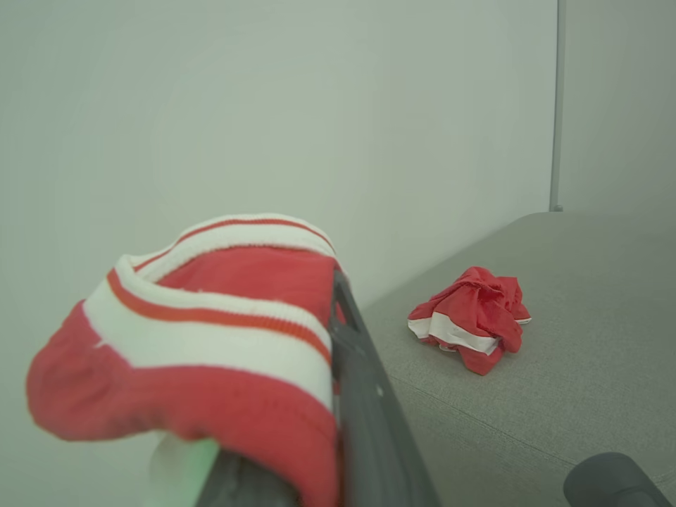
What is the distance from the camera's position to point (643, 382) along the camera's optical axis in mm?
436

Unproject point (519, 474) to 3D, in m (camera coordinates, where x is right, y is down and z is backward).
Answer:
(0.216, 0.263, -0.397)

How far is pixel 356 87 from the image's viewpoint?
0.694 m

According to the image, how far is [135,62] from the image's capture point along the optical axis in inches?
16.54

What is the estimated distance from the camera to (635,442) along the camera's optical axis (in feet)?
1.213

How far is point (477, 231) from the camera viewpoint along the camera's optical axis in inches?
46.27

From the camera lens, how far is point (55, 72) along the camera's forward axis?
0.363 m

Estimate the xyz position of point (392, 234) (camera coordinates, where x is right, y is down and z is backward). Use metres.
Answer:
(0.133, -0.046, -0.854)

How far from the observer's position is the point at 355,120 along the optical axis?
27.85 inches

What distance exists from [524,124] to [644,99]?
0.333m

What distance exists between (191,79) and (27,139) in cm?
21.8

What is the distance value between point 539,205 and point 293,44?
1.296 meters

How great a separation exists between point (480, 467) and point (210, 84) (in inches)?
25.19

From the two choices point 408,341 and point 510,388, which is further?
point 408,341

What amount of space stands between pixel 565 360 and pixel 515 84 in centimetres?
102.3

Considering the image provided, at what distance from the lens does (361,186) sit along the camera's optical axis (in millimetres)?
754

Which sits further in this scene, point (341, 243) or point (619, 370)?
point (341, 243)

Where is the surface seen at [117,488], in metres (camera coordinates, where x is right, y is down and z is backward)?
(-0.336, 0.360, -0.471)

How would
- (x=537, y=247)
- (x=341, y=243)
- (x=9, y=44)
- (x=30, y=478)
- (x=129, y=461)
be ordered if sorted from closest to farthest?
(x=9, y=44) → (x=30, y=478) → (x=129, y=461) → (x=341, y=243) → (x=537, y=247)

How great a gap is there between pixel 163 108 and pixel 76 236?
20.4 cm

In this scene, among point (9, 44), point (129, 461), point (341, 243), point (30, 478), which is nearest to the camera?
point (9, 44)

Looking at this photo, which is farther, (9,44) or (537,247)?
(537,247)

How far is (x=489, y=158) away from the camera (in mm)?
1134
